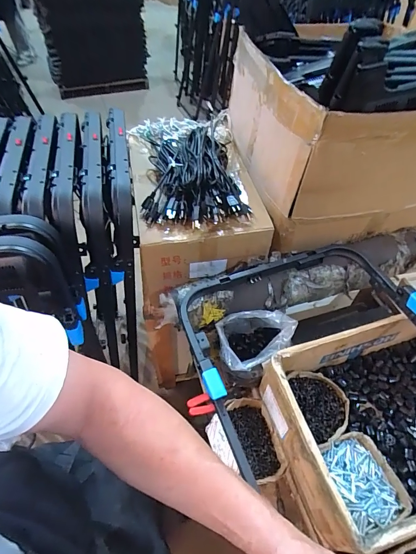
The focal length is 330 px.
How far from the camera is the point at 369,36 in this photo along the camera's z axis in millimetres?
553

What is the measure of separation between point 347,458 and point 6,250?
30.80 inches

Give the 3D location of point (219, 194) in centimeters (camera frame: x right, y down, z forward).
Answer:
(2.7, -20.5, 81.9)

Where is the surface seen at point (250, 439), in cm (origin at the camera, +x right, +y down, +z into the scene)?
(9.8, 37.1, 75.9)

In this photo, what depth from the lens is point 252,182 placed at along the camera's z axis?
3.145 ft

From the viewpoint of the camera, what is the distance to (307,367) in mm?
793

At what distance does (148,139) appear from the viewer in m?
1.095

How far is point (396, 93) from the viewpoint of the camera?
617mm

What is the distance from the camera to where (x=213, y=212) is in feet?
2.627

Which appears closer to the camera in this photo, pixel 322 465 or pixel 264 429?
pixel 322 465

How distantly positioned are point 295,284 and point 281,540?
0.575 meters

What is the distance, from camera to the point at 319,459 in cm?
58.4

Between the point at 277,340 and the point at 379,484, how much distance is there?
33.7cm

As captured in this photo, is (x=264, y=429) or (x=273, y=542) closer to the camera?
(x=273, y=542)

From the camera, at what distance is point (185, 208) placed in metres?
0.835

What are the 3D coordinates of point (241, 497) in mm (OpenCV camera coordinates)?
(35, 226, 340)

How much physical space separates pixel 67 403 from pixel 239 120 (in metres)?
1.010

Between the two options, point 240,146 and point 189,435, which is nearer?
point 189,435

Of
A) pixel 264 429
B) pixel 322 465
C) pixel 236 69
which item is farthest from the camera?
pixel 236 69

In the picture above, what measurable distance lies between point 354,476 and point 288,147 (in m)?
0.716

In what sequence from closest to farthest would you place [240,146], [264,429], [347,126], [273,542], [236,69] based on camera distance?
[273,542] → [347,126] → [264,429] → [236,69] → [240,146]

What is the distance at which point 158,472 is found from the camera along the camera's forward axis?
361mm

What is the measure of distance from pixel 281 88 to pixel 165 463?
2.432 ft
